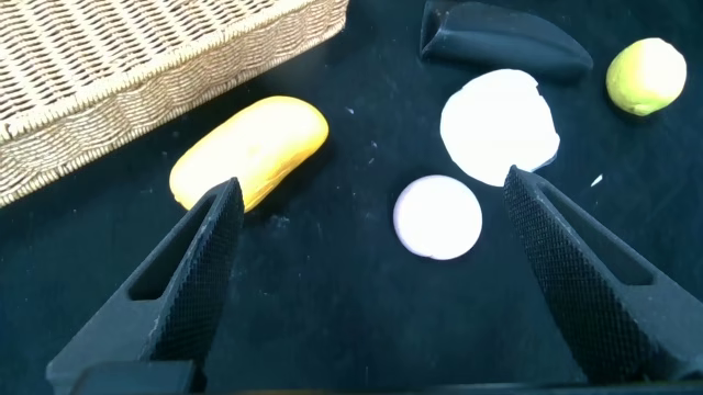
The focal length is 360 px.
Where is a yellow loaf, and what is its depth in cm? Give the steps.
Pixel: (267, 138)
Opposite edges: (220, 126), (275, 186)
Size in pixels = √((275 - 220)² + (186 - 126)²) = 81 px
Physical size ≈ 5.5 cm
Distance from the camera = focal length · physical size / size in pixels = 360 · 5.5 / 81 = 24.4 cm
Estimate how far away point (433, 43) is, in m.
0.331
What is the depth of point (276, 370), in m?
0.248
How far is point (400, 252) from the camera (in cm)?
29.3
